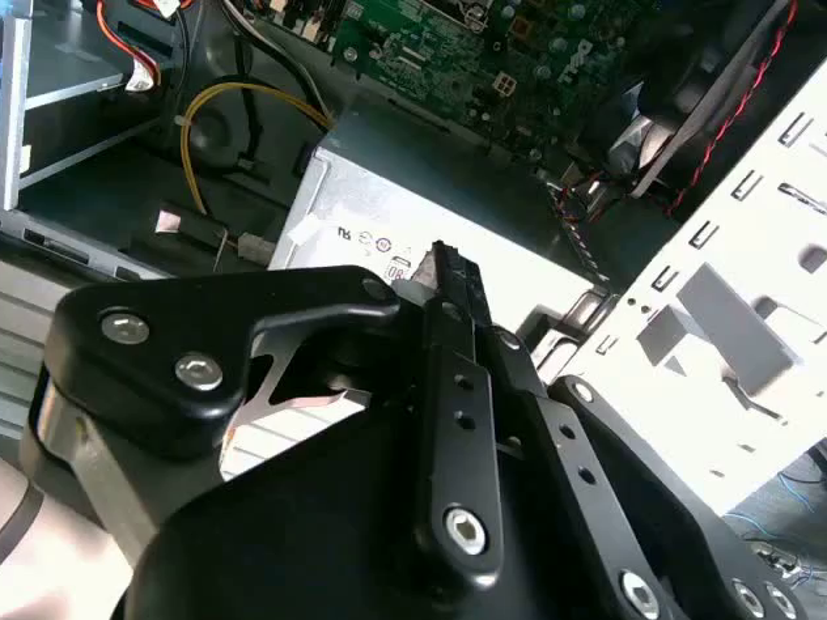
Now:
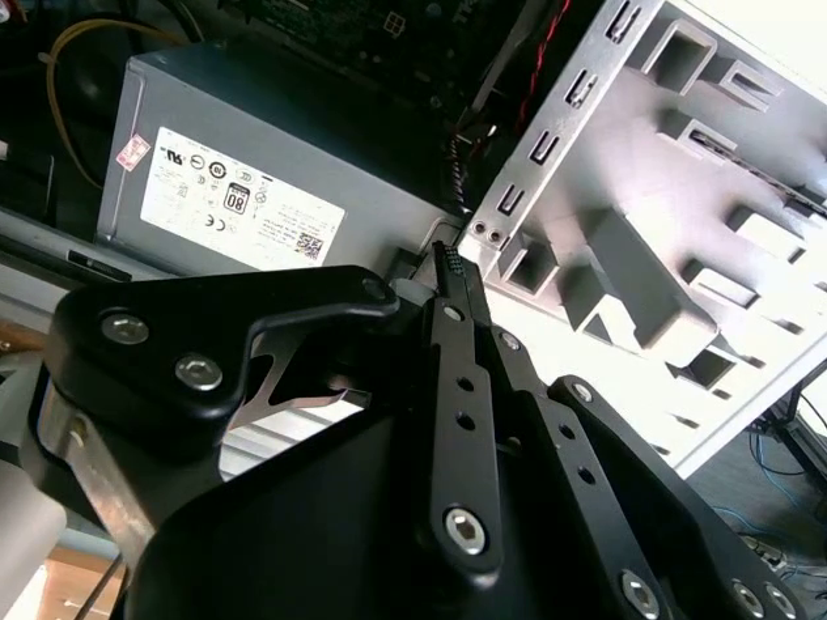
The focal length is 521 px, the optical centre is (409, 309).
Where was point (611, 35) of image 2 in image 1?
[783, 141]
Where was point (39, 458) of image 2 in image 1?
on the gripper
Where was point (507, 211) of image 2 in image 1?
[659, 287]
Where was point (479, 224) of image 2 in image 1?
[631, 298]
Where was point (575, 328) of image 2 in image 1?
[654, 364]
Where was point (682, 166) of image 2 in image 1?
[763, 213]
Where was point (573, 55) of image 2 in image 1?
[744, 157]
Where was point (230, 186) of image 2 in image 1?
[393, 259]
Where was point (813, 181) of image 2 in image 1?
out of view
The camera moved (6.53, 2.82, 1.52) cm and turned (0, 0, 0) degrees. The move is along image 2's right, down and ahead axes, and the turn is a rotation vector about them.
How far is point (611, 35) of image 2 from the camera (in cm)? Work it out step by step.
In image 1: (783, 141)
Lens distortion: small
Corrected for the turn = (783, 141) rotated by (0, 0, 0) degrees = (783, 141)
Parallax in x = 783 − 611 = 172 px
Pixels from centre = 783 − 409 = 374 px
Depth = (focal length × move right − pixels from centre × move ahead) ÷ parallax = (521 × 6.53 − 374 × 1.52) ÷ 172 = (3402.13 − 568.48) ÷ 172 = 2833.65 ÷ 172 = 16.5 cm
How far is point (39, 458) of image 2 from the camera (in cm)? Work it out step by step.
In image 1: it moves with the camera, so can't triangulate
Depth ≈ 8.5 cm
